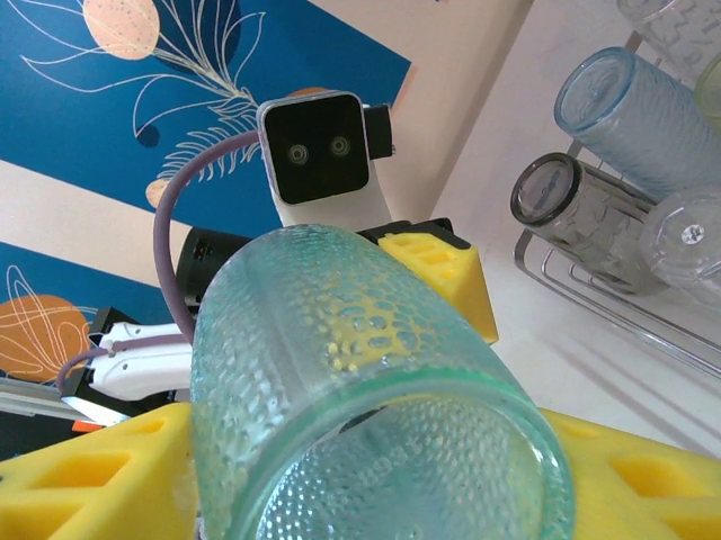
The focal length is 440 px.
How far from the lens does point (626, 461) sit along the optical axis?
0.229 ft

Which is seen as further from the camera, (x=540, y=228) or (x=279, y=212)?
(x=540, y=228)

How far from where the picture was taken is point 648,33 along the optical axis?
0.308 meters

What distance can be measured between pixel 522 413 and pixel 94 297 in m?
0.823

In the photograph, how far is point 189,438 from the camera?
0.079 meters

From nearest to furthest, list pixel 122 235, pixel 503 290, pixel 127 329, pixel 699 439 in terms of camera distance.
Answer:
1. pixel 699 439
2. pixel 127 329
3. pixel 503 290
4. pixel 122 235

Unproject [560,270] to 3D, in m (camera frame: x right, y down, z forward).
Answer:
(0.230, 0.001, 0.502)

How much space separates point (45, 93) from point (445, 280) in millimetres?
744

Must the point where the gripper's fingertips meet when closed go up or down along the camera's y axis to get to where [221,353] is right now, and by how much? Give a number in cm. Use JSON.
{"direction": "up", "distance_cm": 1.8}

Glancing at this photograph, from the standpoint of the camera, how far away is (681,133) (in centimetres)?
32.1

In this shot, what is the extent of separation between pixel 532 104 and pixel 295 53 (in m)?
0.382

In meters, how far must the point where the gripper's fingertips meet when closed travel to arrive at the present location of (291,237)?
0.052

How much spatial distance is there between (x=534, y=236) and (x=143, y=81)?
611 millimetres

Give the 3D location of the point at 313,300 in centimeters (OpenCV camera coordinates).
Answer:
(-0.8, 0.6, 8.3)

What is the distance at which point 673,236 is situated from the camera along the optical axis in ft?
0.939

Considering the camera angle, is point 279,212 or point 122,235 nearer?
point 279,212

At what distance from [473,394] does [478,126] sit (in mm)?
769

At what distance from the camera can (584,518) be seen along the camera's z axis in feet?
0.215

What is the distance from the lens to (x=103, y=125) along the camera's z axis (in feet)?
2.196

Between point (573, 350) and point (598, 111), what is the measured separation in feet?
0.807

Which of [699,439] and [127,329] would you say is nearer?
[699,439]

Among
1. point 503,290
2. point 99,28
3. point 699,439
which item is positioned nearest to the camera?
point 699,439

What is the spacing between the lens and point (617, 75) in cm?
30.6

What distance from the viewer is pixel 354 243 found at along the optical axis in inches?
4.51

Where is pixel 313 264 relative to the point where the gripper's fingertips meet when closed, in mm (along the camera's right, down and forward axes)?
(-11, -35, 2)

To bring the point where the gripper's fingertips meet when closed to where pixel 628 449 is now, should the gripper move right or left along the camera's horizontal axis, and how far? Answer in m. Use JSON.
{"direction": "right", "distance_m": 0.043}

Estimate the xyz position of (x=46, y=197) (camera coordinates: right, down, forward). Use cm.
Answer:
(-48.1, -11.2, 67.6)
